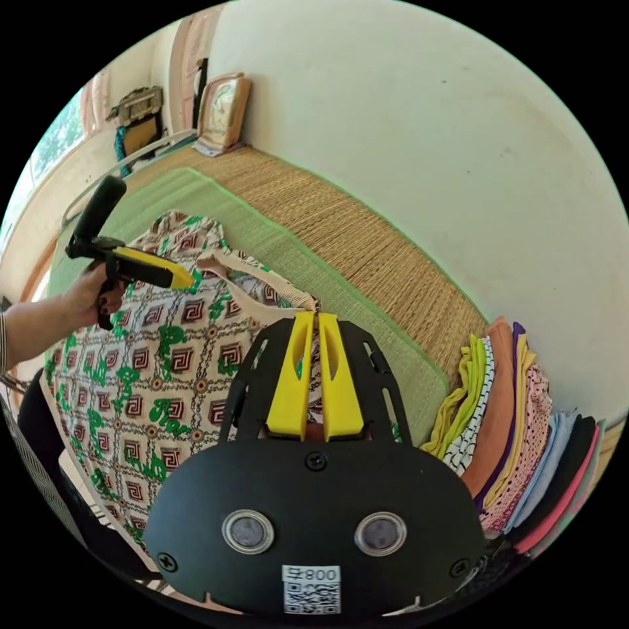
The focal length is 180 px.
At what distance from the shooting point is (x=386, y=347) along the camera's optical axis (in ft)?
0.911

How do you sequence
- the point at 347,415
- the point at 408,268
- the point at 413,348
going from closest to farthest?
the point at 347,415 < the point at 413,348 < the point at 408,268

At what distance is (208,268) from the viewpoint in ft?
0.835

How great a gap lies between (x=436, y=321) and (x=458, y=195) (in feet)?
0.864

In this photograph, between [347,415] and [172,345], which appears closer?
[347,415]

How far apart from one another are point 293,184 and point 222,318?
38.3 centimetres

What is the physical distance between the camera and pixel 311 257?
1.033ft

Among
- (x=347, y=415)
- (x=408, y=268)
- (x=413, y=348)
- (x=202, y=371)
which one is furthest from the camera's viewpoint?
(x=408, y=268)

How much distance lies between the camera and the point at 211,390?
8.41 inches

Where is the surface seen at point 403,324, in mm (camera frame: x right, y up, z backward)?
(152, -3, -303)

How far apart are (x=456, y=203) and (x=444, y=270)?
0.536 feet

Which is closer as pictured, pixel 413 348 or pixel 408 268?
pixel 413 348

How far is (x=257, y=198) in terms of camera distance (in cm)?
35.7

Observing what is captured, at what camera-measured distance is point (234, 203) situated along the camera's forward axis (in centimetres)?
34.0

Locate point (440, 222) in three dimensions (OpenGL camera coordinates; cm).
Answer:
(26.8, 21.5, -31.0)

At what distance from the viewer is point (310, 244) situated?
1.079 ft

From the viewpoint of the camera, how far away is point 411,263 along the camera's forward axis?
358mm

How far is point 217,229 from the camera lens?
0.979 ft

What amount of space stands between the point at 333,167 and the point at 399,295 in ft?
1.261

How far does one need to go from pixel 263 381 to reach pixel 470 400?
1.050 feet

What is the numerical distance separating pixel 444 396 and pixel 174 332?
0.453m

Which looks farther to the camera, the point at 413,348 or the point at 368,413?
the point at 413,348

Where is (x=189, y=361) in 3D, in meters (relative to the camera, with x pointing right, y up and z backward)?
(-0.181, -0.055, -0.220)
